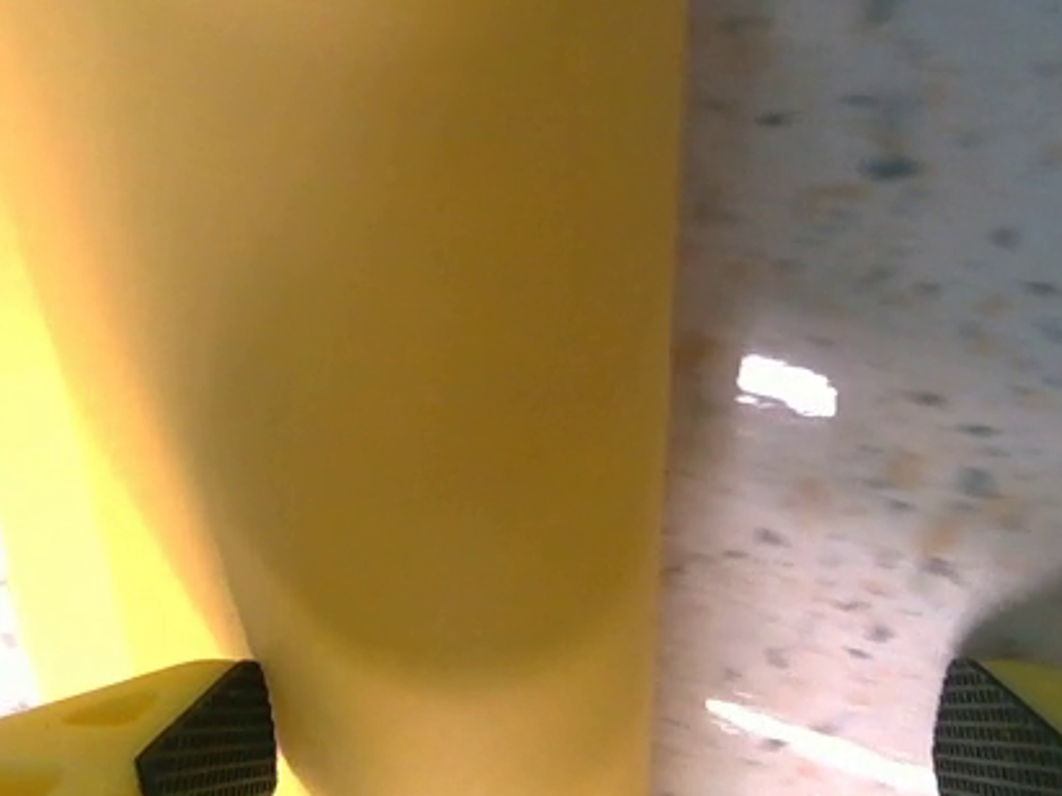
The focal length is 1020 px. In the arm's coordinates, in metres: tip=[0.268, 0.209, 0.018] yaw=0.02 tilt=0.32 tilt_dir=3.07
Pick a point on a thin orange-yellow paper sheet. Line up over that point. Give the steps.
Thin orange-yellow paper sheet: at (406, 502)
Where the gripper would land: (618, 678)
Error right in the picture: about -0.015 m
Error up in the picture: about 0.023 m
Picture right, in the arm's axes = (cos(yaw), sin(yaw)) = (cos(0.02), sin(0.02)) = (1.000, 0.020)
Picture up, in the arm's axes = (-sin(yaw), cos(yaw)) = (-0.020, 1.000)
Move = error right * picture right + error up * picture up = -0.015 * (1.000, 0.020) + 0.023 * (-0.020, 1.000) = (-0.015, 0.023) m
Goal = tip + move = (0.268, 0.209) + (-0.015, 0.023) = (0.253, 0.232) m
Distance to move = sqrt((-0.015)^2 + 0.023^2) = 0.027 m
Lined up before moving (within 0.02 m)? 0.027 >= 0.02, so no
